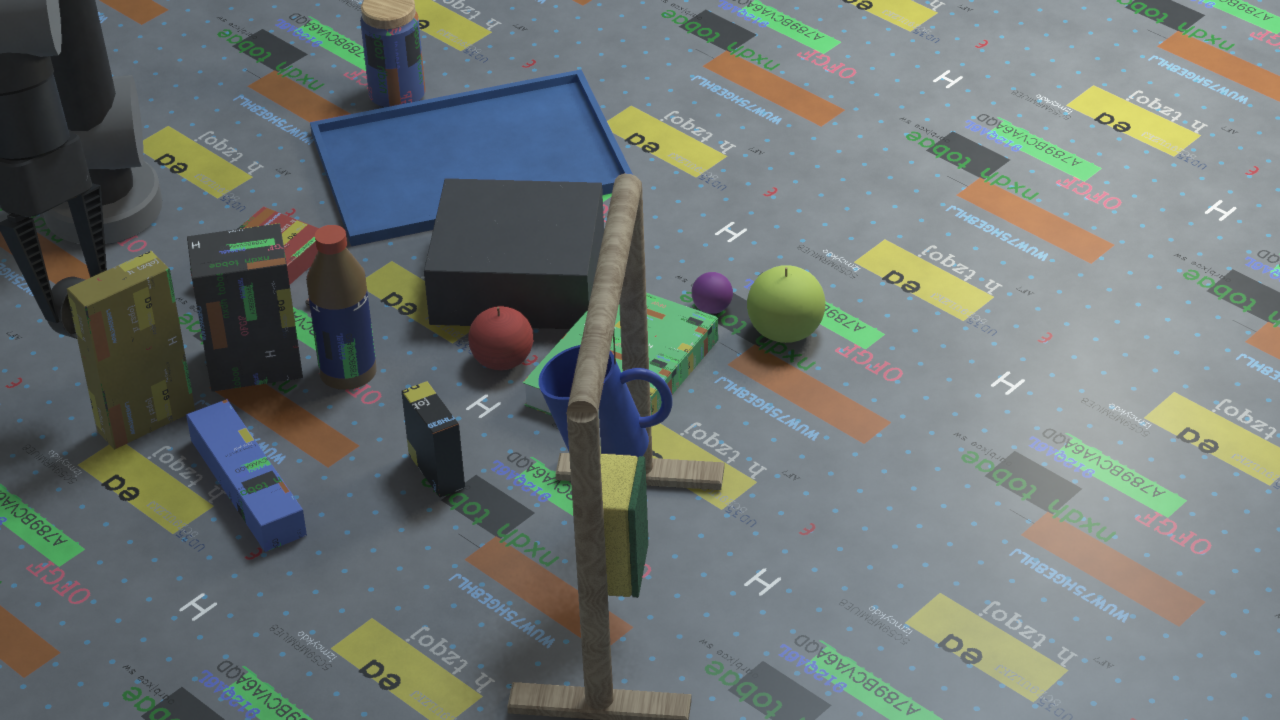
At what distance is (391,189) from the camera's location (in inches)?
121.01

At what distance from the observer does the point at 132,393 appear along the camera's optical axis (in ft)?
9.02

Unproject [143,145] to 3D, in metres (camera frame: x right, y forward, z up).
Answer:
(-0.554, 3.154, 0.239)

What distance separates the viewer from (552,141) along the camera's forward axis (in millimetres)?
3131

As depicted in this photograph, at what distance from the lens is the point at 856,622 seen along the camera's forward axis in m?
2.57

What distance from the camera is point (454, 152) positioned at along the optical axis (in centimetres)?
312.1

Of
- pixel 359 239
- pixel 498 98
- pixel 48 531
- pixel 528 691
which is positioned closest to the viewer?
pixel 528 691

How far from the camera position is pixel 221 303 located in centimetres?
276.5

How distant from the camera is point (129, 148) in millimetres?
2957

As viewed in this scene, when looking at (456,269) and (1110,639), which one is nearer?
(1110,639)

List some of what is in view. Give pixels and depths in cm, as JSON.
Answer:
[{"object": "box", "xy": [514, 250], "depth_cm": 287.5}, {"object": "jar", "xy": [392, 51], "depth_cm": 313.2}]

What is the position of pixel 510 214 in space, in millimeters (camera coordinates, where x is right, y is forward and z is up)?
(-134, 2921, 150)

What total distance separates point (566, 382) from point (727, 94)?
2.502ft

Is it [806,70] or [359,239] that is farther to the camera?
[806,70]

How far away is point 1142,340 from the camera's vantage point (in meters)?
2.85

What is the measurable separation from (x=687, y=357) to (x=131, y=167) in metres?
0.65

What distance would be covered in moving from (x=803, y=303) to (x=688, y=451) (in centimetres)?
19.9

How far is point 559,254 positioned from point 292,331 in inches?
11.10
